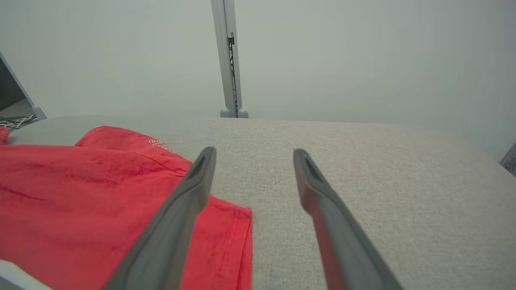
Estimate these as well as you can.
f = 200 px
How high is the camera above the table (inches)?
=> It's 7.6 inches up.
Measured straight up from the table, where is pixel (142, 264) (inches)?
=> Its height is 5.4 inches.
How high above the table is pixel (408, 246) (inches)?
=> Its height is 0.0 inches.
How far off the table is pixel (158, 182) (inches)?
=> Its height is 0.7 inches.
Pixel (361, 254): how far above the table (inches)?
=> It's 5.3 inches up.
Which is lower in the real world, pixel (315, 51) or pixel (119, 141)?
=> Pixel (119, 141) is lower.
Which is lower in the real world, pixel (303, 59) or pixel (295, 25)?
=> It's pixel (303, 59).
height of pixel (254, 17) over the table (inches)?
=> It's 6.9 inches up.
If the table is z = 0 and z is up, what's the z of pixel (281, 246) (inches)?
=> Its height is 0.0 inches.
